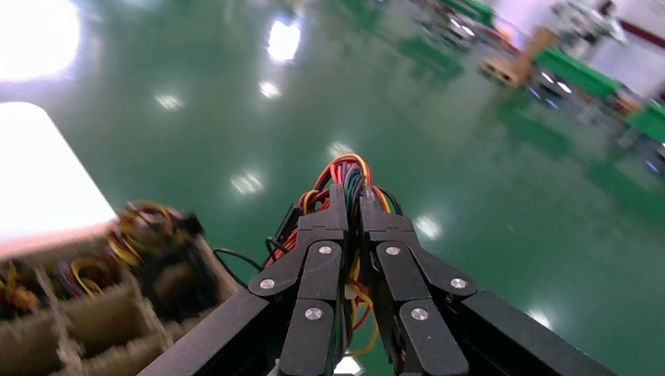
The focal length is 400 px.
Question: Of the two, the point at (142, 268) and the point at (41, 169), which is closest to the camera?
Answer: Between the point at (142, 268) and the point at (41, 169), the one that comes first in depth is the point at (142, 268).

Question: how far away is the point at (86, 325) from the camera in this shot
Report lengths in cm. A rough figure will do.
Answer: The distance from the camera to the point at (86, 325) is 50 cm.

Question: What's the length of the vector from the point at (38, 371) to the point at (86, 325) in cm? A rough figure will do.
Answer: The distance separating the point at (38, 371) and the point at (86, 325) is roughly 7 cm.

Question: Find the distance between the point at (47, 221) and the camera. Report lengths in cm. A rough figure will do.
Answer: The camera depth at the point at (47, 221) is 80 cm.

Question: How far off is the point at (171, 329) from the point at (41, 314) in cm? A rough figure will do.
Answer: The point at (41, 314) and the point at (171, 329) are 14 cm apart.

